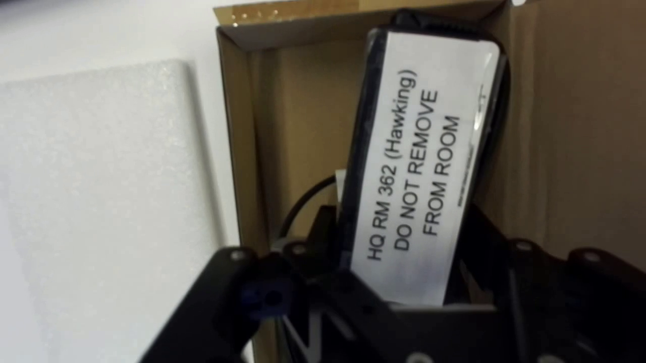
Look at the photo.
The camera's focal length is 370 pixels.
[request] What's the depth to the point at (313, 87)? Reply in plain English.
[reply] 7.7 in, roughly.
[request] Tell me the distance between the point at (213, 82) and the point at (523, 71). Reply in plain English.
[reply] roughly 6.0 in
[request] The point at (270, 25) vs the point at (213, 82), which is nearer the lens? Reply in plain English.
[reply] The point at (270, 25) is in front.
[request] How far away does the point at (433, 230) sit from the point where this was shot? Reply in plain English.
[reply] 5.4 in or so.
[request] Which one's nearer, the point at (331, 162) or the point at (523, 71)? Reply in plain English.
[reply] The point at (523, 71) is closest.
